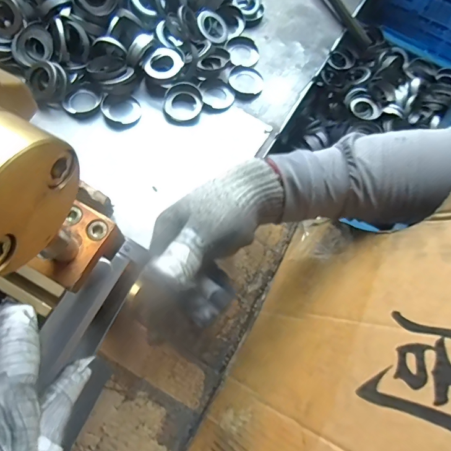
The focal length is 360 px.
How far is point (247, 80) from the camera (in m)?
0.555
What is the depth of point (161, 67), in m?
0.520
